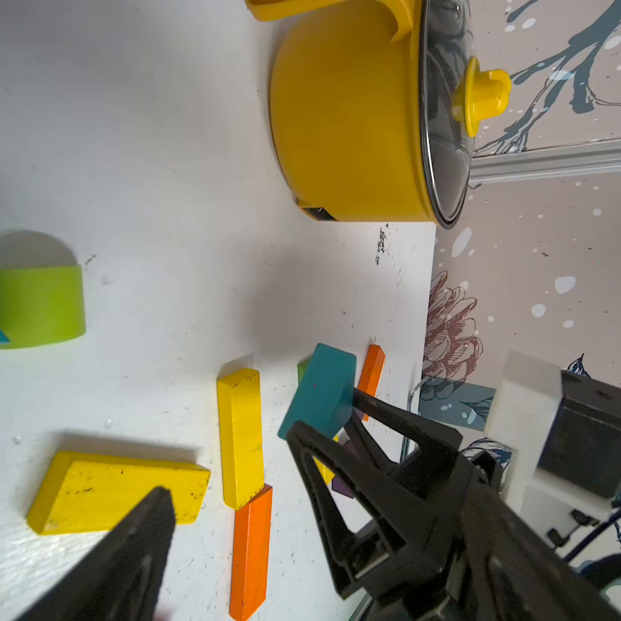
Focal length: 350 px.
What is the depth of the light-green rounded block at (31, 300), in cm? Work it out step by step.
Actual size ≈ 2.9 cm
Edge pixels: (29, 268), (34, 346)
Size in the image = √((34 - 29)² + (346 - 268)²) = 78 px
Depth = focal length × actual size / size in the image = 350 × 2.9 / 78 = 13.0 cm
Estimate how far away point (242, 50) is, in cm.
24.3
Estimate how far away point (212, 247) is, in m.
0.23
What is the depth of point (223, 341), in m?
0.25
